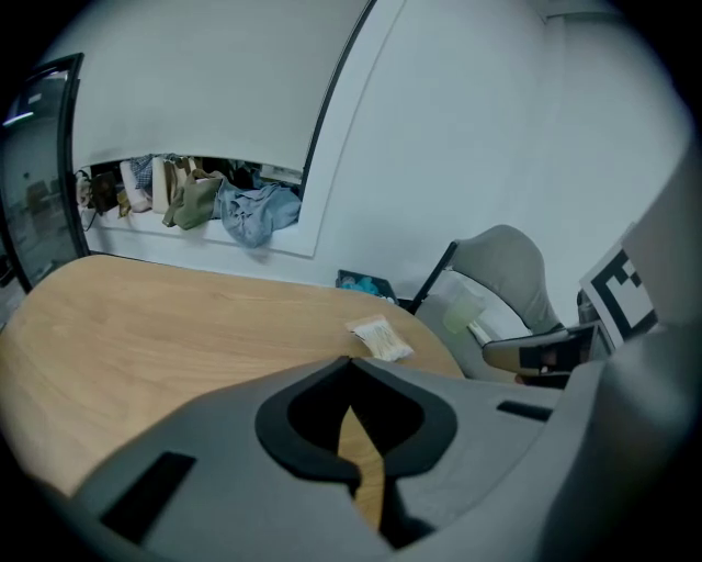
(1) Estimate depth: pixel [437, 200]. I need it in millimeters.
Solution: 709 millimeters
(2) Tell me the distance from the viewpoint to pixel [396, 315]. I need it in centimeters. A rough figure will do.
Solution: 36 centimeters
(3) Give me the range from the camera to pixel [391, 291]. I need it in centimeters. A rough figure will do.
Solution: 76 centimeters
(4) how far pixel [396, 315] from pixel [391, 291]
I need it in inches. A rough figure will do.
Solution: 16 inches
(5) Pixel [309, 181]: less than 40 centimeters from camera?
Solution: No
